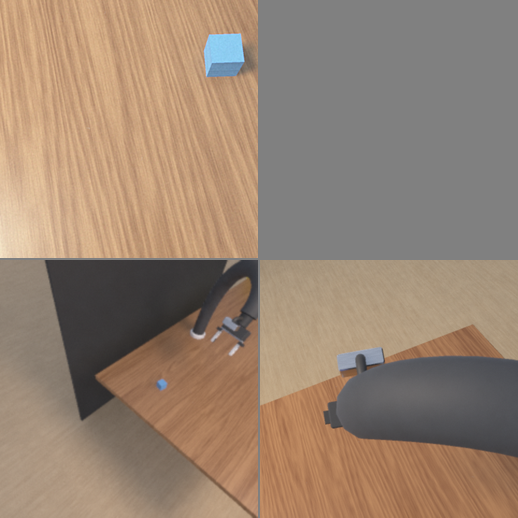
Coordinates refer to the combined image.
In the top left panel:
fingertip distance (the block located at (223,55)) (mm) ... 297
